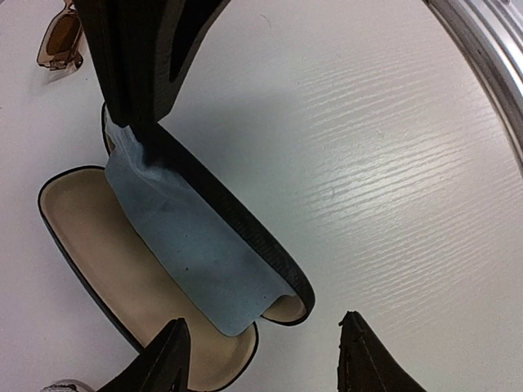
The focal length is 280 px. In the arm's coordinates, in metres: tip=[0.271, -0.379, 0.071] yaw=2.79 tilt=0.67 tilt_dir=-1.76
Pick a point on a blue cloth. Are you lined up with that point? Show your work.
Blue cloth: pixel (227, 281)
Where the gripper would land if it went straight down: (266, 308)
Error right in the picture ≈ -0.022 m
Error up in the picture ≈ 0.015 m
Picture right, in the arm's axes = (cos(yaw), sin(yaw)) = (cos(2.79), sin(2.79)) = (-0.939, 0.344)
Picture up, in the arm's axes = (-sin(yaw), cos(yaw)) = (-0.344, -0.939)
Move = error right * picture right + error up * picture up = -0.022 * (-0.939, 0.344) + 0.015 * (-0.344, -0.939) = (0.015, -0.022) m
Target = tip + move = (0.271, -0.379) + (0.015, -0.022) = (0.286, -0.401) m
Distance to move = sqrt(0.015^2 + (-0.022)^2) = 0.027 m
Lined up (within 0.02 m)? 0.027 >= 0.02, so no
